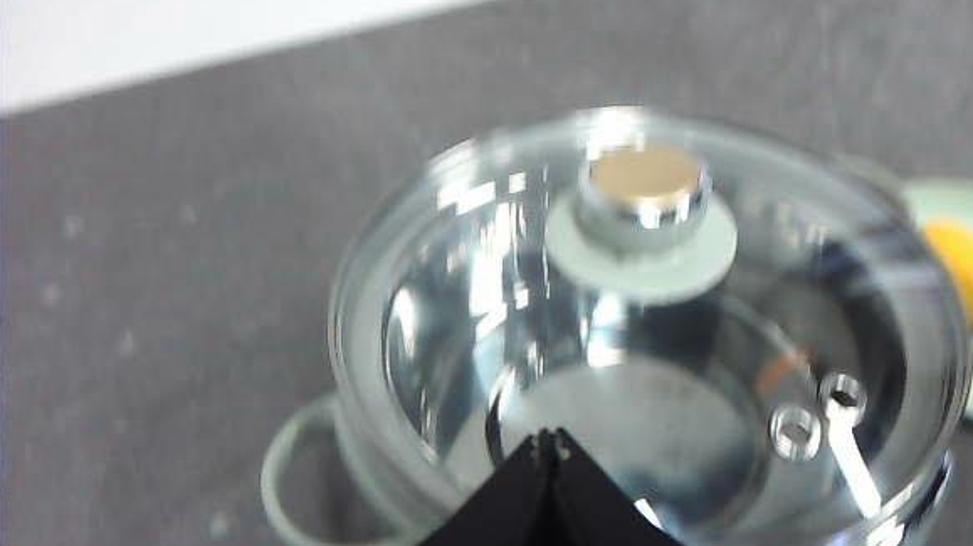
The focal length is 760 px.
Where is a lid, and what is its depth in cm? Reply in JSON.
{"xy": [649, 283], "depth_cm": 26.0}
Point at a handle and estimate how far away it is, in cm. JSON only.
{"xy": [313, 420], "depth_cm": 28.4}
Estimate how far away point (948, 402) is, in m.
0.265
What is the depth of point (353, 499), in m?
0.392
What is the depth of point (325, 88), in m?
0.661
